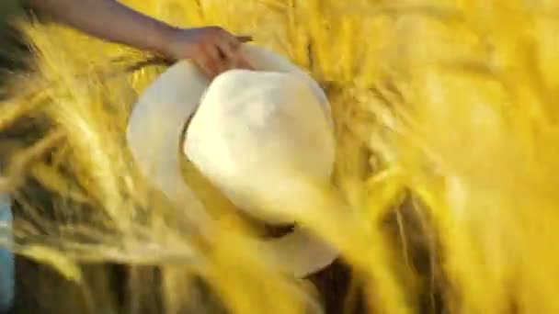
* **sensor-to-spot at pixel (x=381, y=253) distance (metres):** 1.47
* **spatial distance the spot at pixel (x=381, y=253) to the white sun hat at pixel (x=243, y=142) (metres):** 0.27
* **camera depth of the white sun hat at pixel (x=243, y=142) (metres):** 1.64
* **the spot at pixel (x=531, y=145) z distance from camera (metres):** 1.47
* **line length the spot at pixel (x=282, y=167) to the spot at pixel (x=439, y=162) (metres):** 0.21
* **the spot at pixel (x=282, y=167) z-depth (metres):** 1.61
